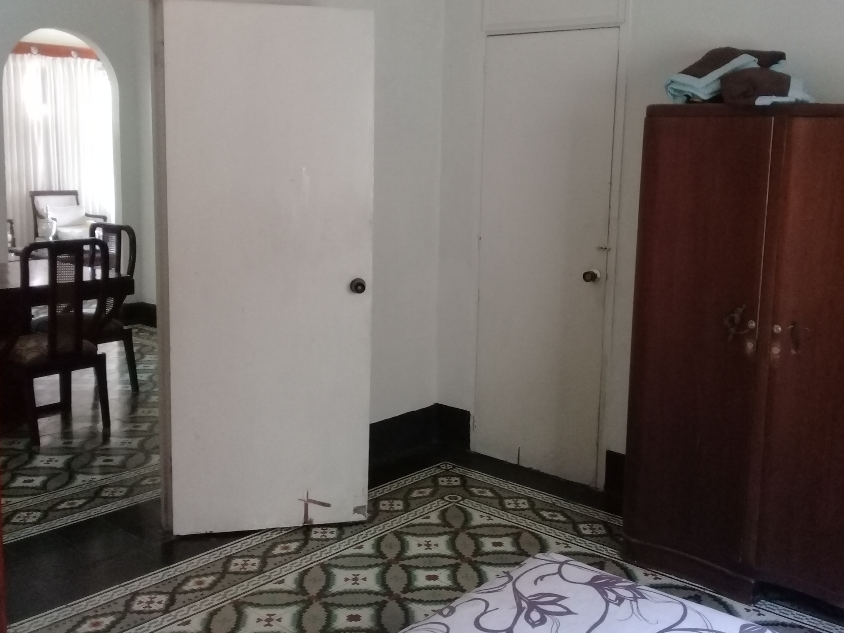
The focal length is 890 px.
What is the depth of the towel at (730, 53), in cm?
323.4
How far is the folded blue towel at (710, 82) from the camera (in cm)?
327.8
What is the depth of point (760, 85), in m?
3.080
